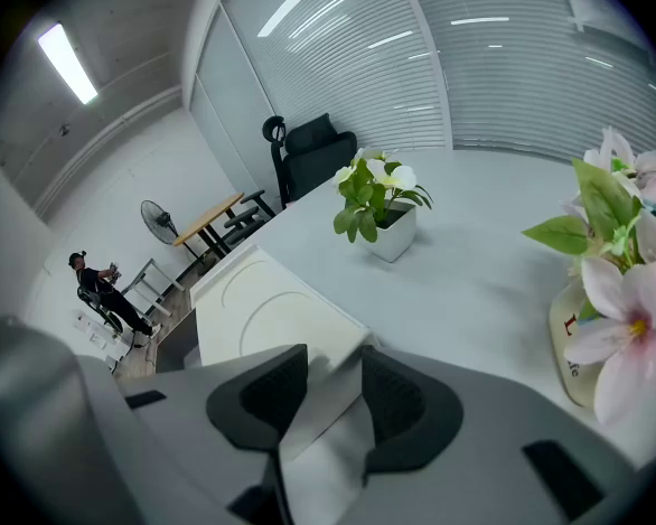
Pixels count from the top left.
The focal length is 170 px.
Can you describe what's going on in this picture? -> A fisheye view from a gripper looks across a pale tabletop with flowering plants on it, in a white room with blinds along one side. Beyond the table are an office chair, a wooden-topped table and a standing fan. A person dressed in dark clothes sits near the far wall.
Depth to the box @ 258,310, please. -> 16.4 centimetres
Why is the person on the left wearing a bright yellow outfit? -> The person's outfit is actually black, not bright yellow.
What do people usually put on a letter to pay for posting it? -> A postage stamp
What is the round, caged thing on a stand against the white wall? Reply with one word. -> Fan
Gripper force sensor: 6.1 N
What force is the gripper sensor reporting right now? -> 6.1 N
